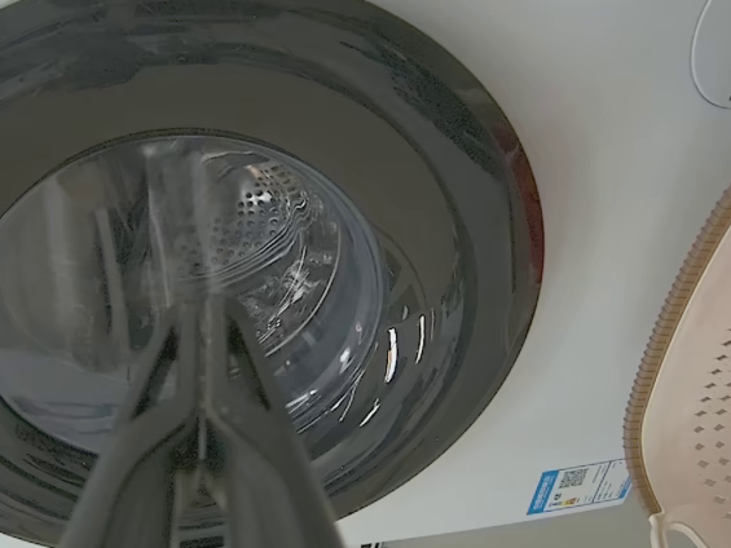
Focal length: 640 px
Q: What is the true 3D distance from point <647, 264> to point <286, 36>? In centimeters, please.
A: ~36.8 centimeters.
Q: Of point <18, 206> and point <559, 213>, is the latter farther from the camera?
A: Yes.
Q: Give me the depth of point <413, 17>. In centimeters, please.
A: ~39.5 centimeters.
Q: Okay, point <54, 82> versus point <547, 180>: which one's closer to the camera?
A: Point <54, 82>.
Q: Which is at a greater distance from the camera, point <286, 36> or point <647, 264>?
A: Point <647, 264>.
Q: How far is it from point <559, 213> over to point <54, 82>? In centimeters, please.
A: ~36.9 centimeters.
